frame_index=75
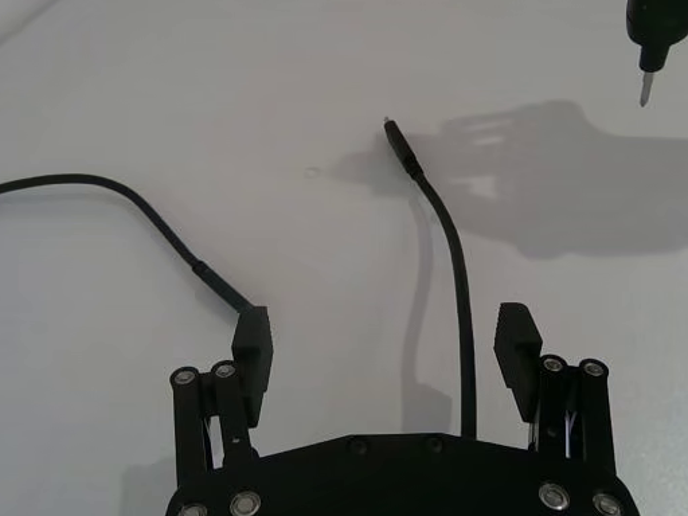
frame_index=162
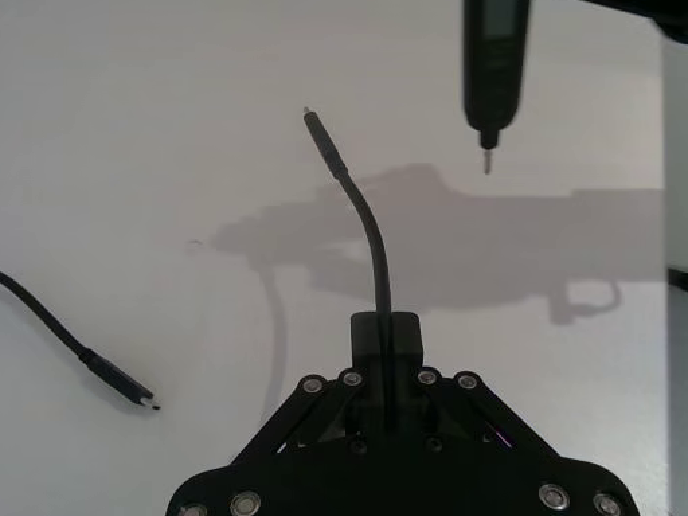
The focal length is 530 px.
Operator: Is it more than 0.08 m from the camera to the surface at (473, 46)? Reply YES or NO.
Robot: YES
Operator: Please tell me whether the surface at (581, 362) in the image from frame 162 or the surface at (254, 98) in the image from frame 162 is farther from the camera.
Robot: surface at (254, 98) in the image from frame 162
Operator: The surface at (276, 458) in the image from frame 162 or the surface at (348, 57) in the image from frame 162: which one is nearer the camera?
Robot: surface at (276, 458) in the image from frame 162
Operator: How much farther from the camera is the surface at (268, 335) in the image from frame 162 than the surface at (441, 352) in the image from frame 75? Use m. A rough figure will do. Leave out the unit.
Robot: 0.04
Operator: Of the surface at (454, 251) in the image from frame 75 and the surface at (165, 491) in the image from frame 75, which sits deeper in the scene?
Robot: surface at (454, 251) in the image from frame 75
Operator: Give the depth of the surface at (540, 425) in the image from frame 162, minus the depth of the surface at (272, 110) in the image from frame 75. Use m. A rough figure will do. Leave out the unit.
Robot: -0.07
